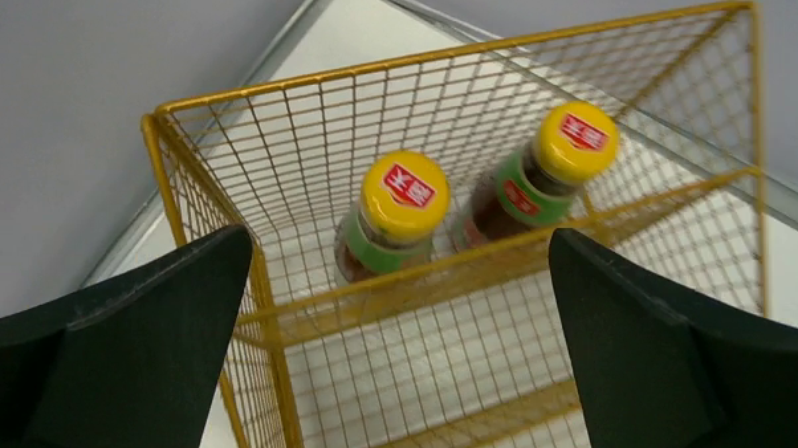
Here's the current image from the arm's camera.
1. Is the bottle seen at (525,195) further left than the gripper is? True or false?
False.
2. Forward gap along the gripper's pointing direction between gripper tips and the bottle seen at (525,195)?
2.6 in.
